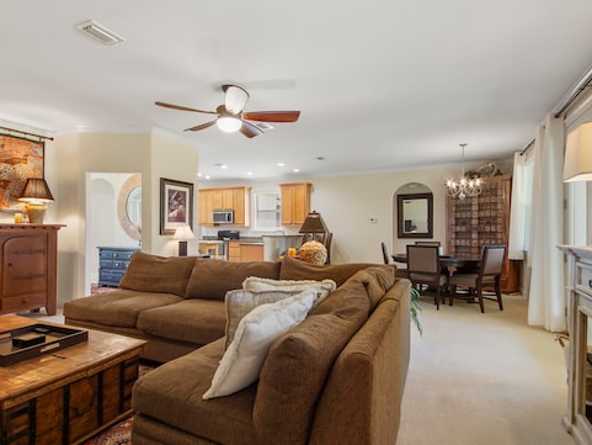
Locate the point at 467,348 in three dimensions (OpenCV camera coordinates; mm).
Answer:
(1600, 1184, 3486)

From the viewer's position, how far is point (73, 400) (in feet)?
5.43

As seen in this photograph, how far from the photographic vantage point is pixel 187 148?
5.23 metres

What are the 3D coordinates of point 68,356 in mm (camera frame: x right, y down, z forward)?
(-1202, 706, 1784)

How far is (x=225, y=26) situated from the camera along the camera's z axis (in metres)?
2.32

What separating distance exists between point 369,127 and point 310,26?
2487 mm

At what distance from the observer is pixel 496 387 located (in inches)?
104

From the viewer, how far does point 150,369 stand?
264 centimetres

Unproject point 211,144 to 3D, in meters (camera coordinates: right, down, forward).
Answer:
(-1.33, -1.21, 5.44)

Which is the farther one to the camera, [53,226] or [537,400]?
[53,226]

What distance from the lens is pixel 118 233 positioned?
24.4 ft

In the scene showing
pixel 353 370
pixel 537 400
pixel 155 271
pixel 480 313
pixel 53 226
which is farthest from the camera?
pixel 480 313

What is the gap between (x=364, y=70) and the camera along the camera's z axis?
304 centimetres

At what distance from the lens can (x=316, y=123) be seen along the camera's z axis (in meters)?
4.48

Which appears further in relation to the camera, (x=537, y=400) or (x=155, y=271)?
(x=155, y=271)

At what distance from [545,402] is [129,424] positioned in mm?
2610

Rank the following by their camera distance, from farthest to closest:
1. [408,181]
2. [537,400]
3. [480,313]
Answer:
[408,181] → [480,313] → [537,400]

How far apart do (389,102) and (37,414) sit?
377 centimetres

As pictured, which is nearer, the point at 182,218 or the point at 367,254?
the point at 182,218

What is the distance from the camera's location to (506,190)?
21.1ft

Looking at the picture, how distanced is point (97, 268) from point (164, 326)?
5330 millimetres

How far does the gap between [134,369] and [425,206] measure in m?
6.73

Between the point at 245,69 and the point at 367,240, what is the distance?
5576mm
